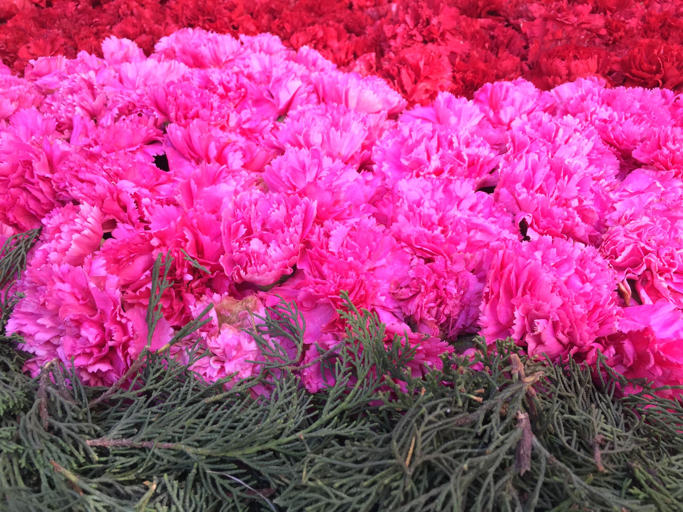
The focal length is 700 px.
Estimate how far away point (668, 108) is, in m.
0.434
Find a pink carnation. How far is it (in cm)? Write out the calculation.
Position in the image: (549, 297)
Opposite edges: (483, 291), (616, 303)
Size in pixels = √((616 - 483)² + (303 - 291)²) = 134 px
Real size ≈ 6.3 cm
Depth = focal length × real size / size in pixels = 700 × 6.3 / 134 = 32.9 cm
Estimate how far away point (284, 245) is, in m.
0.344
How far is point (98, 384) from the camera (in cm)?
34.4
